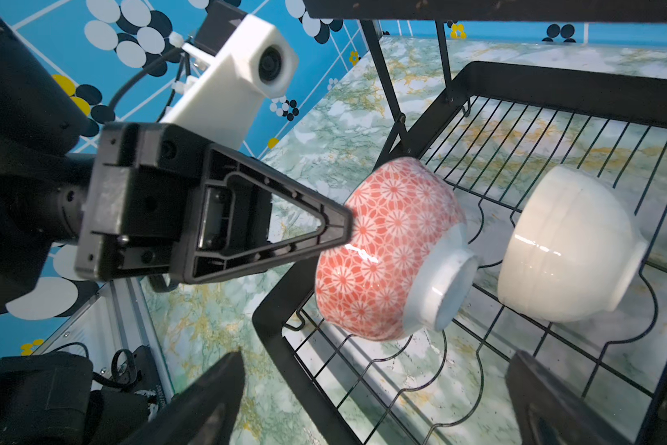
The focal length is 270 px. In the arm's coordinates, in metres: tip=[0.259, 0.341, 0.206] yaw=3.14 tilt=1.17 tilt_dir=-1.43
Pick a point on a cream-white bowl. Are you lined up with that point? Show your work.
Cream-white bowl: pixel (568, 247)
Where the gripper would land if lowered straight down: (440, 416)
Error right in the picture ≈ 0.105 m
Error up in the picture ≈ 0.072 m
Picture right, in the arm's axes = (cos(yaw), sin(yaw)) = (cos(3.14), sin(3.14)) = (-1.000, 0.002)
Picture up, in the arm's axes = (-sin(yaw), cos(yaw)) = (-0.002, -1.000)
Move = error right × picture right + error up × picture up = 0.105 × (-1.000, 0.002) + 0.072 × (-0.002, -1.000) = (-0.105, -0.072) m
Target = tip + move = (0.259, 0.341) + (-0.105, -0.072) = (0.154, 0.269) m
Length of the move = √((-0.105)² + (-0.072)²) = 0.127 m
Lined up (within 0.02 m)? 0.127 ≥ 0.02, so no
